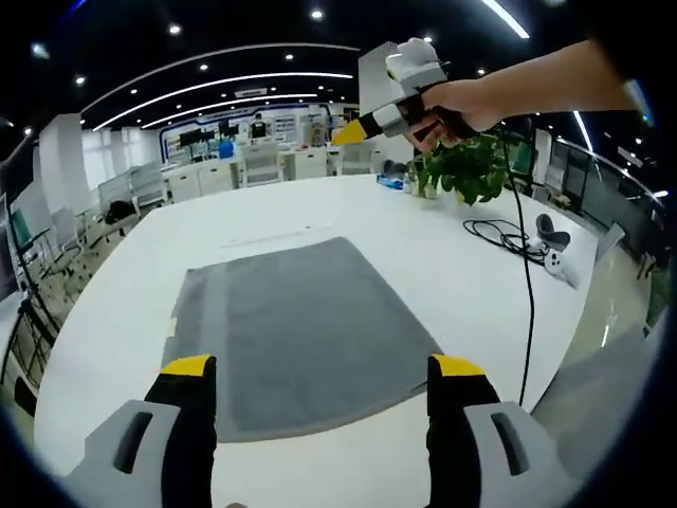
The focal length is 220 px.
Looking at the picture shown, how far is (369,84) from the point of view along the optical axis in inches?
126.57

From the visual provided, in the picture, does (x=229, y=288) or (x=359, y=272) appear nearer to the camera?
(x=229, y=288)

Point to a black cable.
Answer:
[508,235]

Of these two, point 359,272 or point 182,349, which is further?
point 359,272

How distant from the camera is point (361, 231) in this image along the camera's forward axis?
22.27 inches

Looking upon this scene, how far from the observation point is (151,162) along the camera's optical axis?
1913 mm

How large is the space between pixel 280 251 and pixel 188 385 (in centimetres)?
42.2

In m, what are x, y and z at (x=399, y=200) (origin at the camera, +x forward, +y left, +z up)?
(0.799, -0.254, 0.217)

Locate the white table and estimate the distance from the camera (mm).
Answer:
(212, 228), 608 mm

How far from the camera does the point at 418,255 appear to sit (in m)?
0.465

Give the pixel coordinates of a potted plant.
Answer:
(465, 169)

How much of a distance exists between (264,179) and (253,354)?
2663 mm

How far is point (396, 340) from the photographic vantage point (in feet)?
0.915

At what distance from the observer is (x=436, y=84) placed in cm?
19.4

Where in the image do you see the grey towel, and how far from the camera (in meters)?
[296, 333], 0.292 meters

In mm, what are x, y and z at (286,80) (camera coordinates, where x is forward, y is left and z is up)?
(4573, 1233, 4795)

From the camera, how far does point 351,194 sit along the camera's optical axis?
2.840ft

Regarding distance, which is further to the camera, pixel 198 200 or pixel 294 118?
pixel 294 118

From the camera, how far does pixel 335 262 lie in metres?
0.442

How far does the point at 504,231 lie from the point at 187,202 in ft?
4.346

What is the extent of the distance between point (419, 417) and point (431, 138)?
0.355 meters
